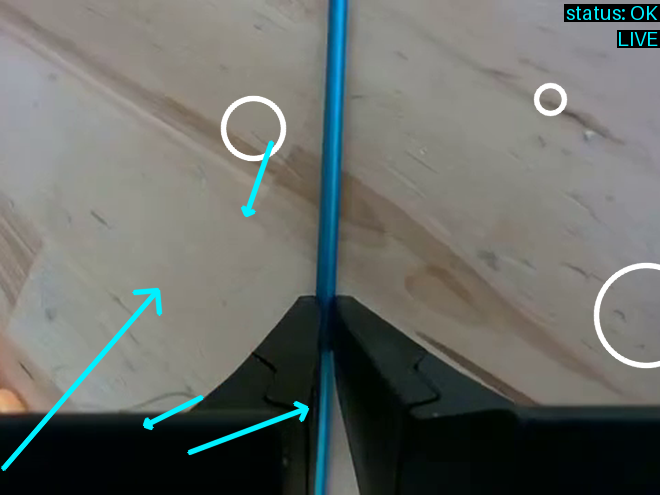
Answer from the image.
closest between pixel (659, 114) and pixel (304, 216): Pixel (659, 114).
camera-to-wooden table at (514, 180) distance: 99 mm.
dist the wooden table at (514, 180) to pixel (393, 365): 51 mm.
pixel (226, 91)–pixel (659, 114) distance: 97 mm.
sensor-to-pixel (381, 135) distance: 107 mm.
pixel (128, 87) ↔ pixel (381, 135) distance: 78 mm.
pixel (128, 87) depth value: 129 mm.
